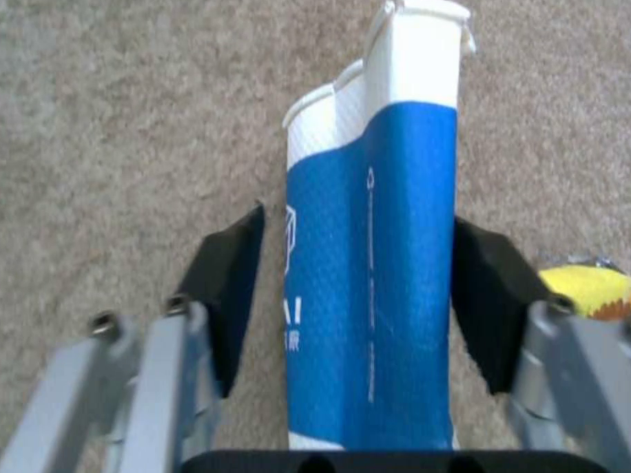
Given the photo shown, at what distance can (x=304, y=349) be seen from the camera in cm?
12.5

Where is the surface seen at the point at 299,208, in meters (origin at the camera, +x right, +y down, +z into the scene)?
(-0.007, -0.009, 0.138)

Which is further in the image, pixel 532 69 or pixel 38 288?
pixel 532 69

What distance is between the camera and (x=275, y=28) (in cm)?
20.2

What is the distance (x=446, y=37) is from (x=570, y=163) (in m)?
0.168

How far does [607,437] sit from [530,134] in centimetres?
19.4

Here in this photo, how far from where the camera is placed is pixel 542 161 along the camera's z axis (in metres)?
0.206

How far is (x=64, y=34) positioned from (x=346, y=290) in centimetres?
18.1

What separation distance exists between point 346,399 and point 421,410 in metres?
0.029

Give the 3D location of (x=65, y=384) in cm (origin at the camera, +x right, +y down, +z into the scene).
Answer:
(-4.7, 2.1, 6.4)

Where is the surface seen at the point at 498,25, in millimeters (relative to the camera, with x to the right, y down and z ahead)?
(133, -115, 238)

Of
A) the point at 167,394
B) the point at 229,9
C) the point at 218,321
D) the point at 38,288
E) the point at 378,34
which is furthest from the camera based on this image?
the point at 229,9

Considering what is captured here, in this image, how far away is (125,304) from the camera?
0.142 metres

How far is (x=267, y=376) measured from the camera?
14.3cm

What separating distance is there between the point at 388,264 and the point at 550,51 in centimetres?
23.3

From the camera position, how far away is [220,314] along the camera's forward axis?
0.265ft

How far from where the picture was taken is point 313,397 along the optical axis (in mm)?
119

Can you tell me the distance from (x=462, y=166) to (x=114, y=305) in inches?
7.31

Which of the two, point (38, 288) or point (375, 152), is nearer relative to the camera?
point (375, 152)

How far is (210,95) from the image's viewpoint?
180 mm

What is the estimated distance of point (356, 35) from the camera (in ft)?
0.694

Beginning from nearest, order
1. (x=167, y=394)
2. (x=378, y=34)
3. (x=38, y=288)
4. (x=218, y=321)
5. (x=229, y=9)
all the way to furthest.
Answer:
(x=167, y=394) → (x=218, y=321) → (x=378, y=34) → (x=38, y=288) → (x=229, y=9)
